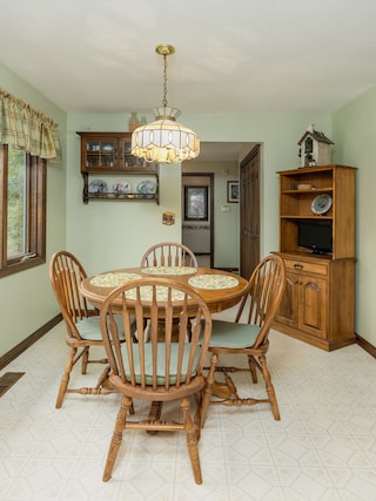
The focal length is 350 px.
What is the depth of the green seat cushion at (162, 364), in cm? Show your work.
Endpoints: (123, 362), (198, 362)
Actual size ~ 36.0 cm
Size in the image = 198 - 123 = 75 px
Distance = focal length * actual size / size in the image = 350 * 36.0 / 75 = 168.0 cm
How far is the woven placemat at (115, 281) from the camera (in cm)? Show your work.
Endpoints: (89, 281), (141, 277)
Actual size ~ 36.3 cm
Size in the image = sqrt((141 - 89)**2 + (281 - 277)**2) = 52 px
Distance = focal length * actual size / size in the image = 350 * 36.3 / 52 = 244.3 cm
